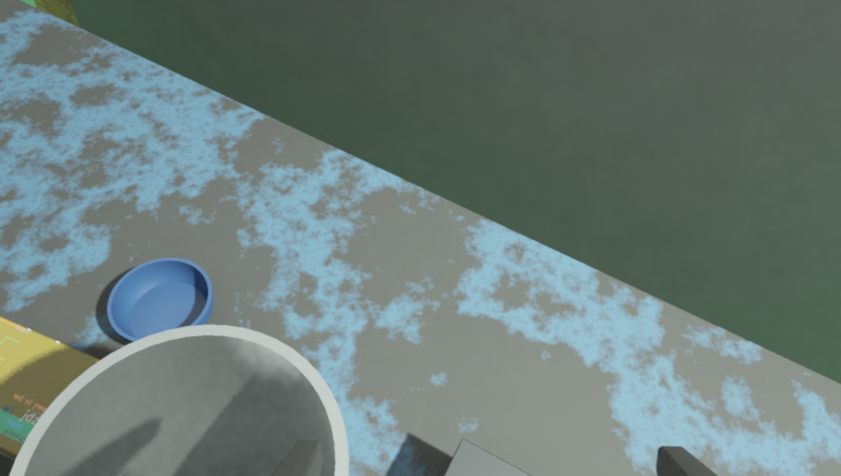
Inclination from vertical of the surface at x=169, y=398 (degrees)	1°
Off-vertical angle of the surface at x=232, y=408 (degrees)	1°
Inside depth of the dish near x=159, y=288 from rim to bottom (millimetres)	17 mm
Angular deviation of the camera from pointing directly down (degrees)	37°
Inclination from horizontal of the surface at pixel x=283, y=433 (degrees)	88°
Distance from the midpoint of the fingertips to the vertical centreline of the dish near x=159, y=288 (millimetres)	206 mm
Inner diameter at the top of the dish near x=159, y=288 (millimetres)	54 mm
